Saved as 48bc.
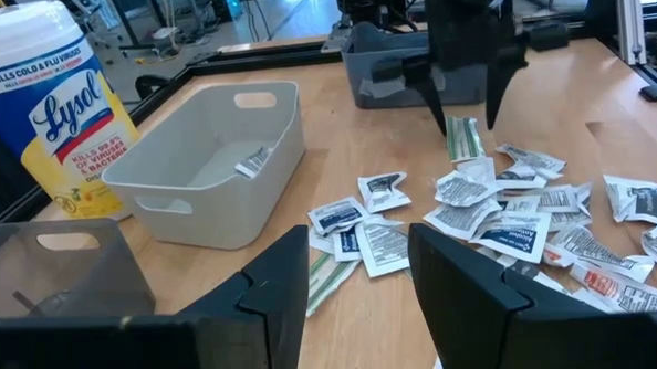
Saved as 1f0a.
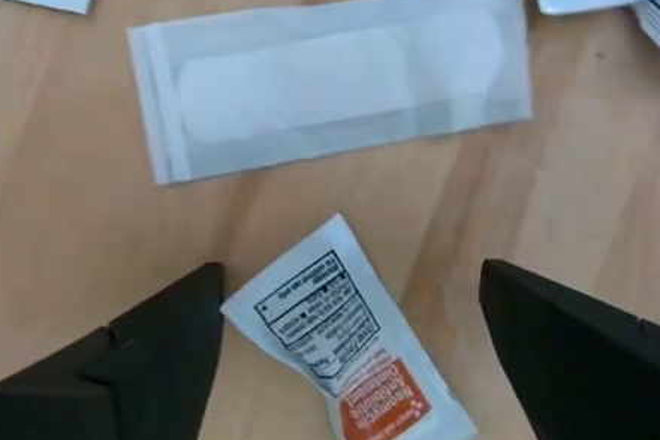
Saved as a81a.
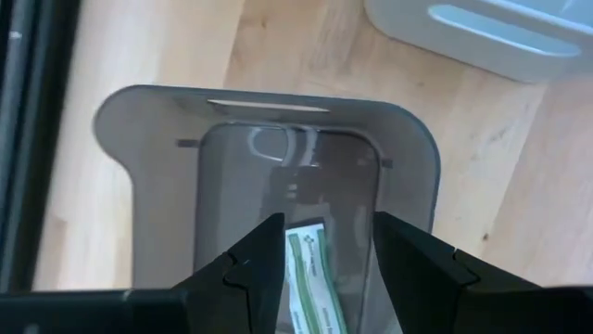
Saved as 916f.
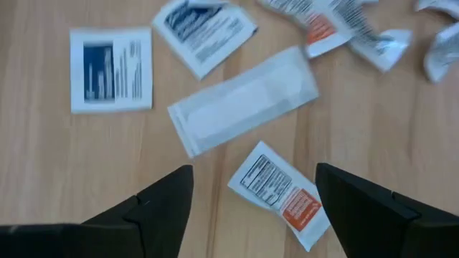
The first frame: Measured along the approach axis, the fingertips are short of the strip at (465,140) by 0.286 meters.
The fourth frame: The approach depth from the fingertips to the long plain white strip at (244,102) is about 0.043 meters.
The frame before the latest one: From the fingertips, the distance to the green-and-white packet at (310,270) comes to 0.099 meters.
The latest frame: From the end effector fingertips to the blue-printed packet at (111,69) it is 0.109 meters.
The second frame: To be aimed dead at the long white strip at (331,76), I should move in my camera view up.
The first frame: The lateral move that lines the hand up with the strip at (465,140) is 0.146 meters to the right.
